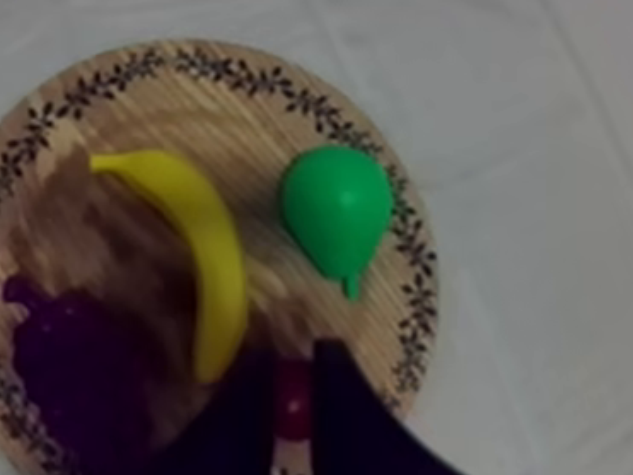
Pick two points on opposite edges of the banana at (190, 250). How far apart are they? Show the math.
Physical size ~ 12.4 cm
Opposite edges: (140, 151), (238, 345)
Size in the image = sqrt((238 - 140)**2 + (345 - 151)**2) = 217 px
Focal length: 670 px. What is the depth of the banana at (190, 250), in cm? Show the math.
Distance = focal length * physical size / size in the image = 670 * 12.4 / 217 = 38.3 cm
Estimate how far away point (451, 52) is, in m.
0.47
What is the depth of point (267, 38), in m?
0.43
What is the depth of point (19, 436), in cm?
33.3
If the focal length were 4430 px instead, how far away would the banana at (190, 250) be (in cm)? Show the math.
Distance = focal length * physical size / size in the image = 4430 * 12.4 / 217 = 253.1 cm
